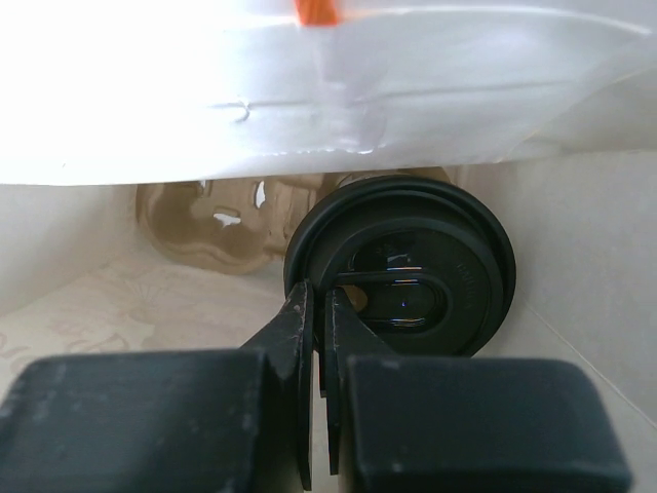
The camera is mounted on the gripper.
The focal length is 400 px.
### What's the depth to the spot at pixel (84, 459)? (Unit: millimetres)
29 millimetres

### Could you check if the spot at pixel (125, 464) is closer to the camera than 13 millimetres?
no

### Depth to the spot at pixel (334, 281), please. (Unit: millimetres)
144 millimetres

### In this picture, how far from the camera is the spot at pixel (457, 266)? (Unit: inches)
5.8 inches

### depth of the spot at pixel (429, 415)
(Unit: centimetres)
3.1 centimetres

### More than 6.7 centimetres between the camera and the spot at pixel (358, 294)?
yes

